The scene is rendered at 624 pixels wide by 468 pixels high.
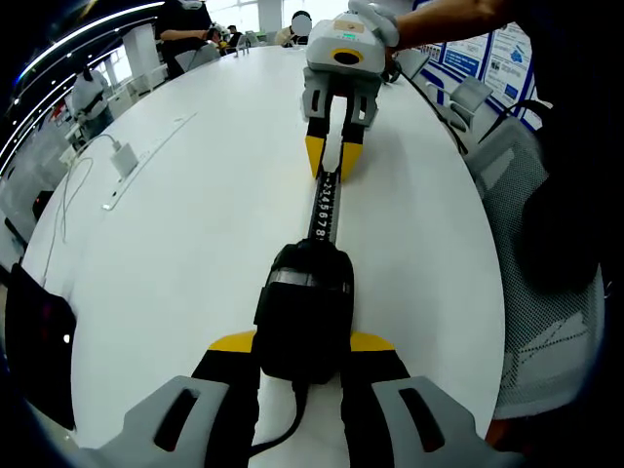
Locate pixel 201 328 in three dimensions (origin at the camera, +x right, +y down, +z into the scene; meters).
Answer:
(-0.096, 0.082, 0.158)

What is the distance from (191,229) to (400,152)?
321 mm

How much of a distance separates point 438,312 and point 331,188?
17.9 centimetres

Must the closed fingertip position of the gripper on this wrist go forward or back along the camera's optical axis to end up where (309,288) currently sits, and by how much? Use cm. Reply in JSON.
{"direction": "back", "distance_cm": 2.9}

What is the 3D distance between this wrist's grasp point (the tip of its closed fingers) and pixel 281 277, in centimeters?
5.2

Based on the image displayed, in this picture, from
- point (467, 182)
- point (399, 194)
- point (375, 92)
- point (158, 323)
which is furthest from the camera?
point (467, 182)

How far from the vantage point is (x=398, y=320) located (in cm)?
16.7

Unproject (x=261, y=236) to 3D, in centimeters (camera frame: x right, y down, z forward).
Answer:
(-4.5, -0.2, 20.6)

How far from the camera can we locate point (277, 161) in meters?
0.266

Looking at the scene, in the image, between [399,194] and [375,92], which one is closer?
[375,92]

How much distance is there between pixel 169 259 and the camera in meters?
0.190

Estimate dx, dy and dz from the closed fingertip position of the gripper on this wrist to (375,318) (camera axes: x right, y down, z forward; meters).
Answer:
(0.059, 0.014, 0.053)

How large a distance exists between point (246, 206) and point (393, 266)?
0.565ft

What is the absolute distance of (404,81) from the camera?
1.872 ft

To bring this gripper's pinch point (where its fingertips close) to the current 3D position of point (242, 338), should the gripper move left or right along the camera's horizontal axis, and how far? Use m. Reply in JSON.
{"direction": "left", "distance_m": 0.036}

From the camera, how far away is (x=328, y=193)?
0.223 metres

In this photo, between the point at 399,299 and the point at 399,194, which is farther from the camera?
the point at 399,194

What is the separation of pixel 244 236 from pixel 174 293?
97 mm

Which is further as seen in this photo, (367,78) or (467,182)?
(467,182)

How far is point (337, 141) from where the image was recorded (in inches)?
11.56

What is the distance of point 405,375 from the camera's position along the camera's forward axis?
0.063 meters

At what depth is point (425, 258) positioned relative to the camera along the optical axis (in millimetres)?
197

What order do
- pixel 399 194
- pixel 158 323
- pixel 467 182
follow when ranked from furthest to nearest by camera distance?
pixel 467 182
pixel 399 194
pixel 158 323

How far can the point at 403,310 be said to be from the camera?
6.73 inches

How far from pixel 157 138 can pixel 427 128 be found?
0.600 metres

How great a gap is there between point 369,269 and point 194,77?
3.561 ft

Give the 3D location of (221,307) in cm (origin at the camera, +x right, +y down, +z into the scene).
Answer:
(-7.7, 6.3, 16.9)
